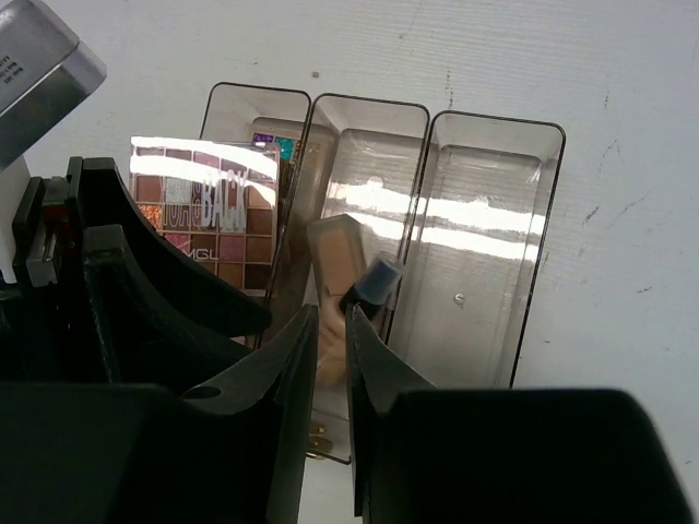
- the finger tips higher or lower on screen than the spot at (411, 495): higher
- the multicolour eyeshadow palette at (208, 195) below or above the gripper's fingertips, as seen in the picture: above
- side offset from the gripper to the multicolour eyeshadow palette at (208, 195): left: 4 inches
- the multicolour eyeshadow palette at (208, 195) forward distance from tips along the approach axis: 6 inches
